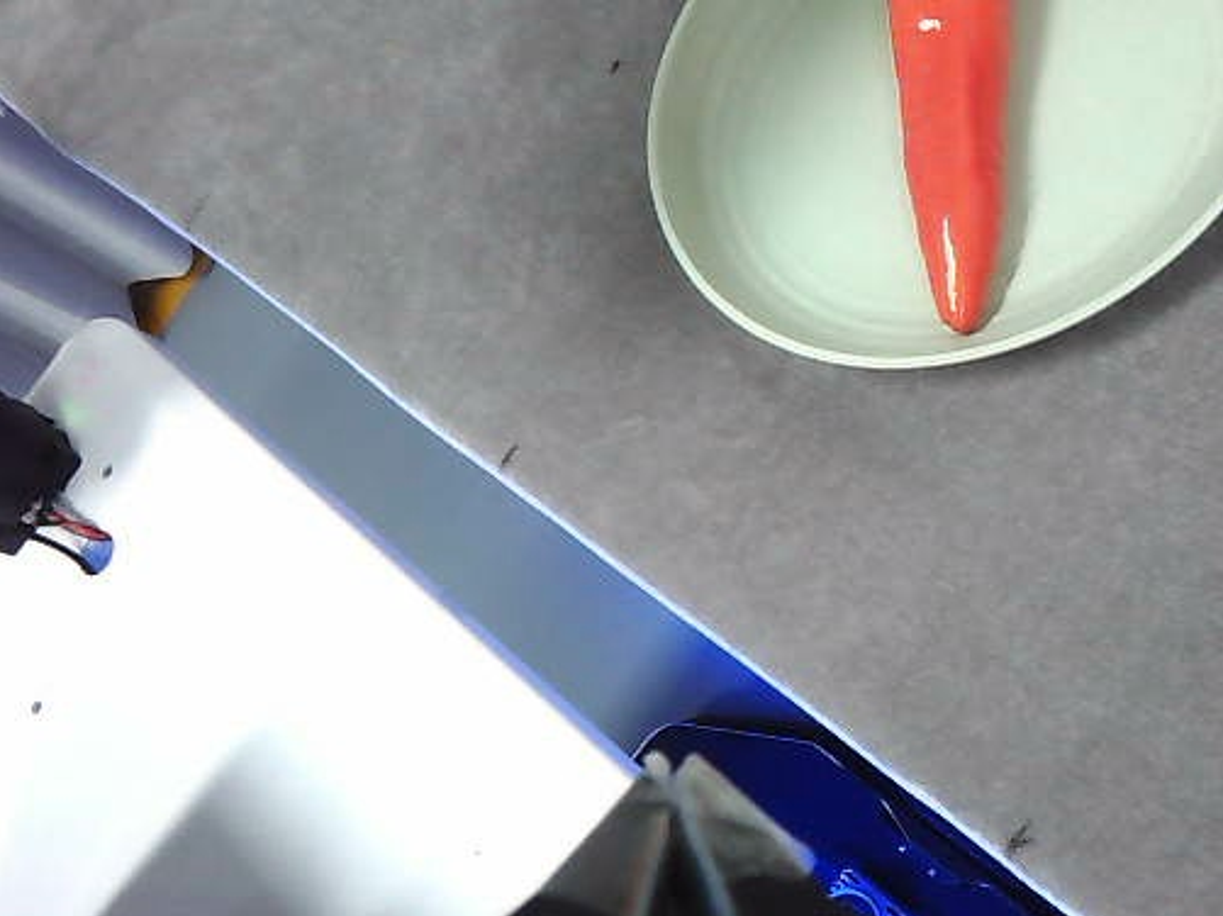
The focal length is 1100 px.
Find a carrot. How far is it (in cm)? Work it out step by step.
Pixel: (953, 42)
Endpoints: (907, 166), (1002, 166)
Size in the image = 1002 - 907 = 95 px
True size ≈ 2.8 cm
Distance from the camera = focal length * true size / size in the image = 1100 * 2.8 / 95 = 32.4 cm
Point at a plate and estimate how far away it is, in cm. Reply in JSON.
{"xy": [1148, 103], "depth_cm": 33.4}
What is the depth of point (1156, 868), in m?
0.287
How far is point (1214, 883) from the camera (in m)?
0.281
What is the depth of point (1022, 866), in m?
0.300
